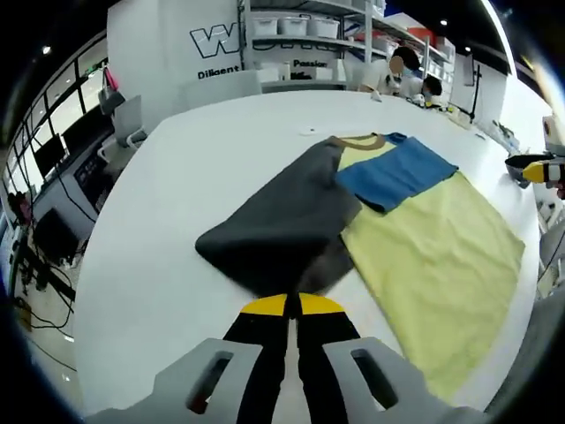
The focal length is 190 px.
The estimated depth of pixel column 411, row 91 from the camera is 40.8 in.
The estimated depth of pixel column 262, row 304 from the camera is 3.7 in.
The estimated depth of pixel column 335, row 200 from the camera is 8.3 in.
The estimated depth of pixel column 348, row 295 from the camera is 5.7 in.
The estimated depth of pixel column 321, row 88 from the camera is 85.9 in.
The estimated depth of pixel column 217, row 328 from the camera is 4.9 in.
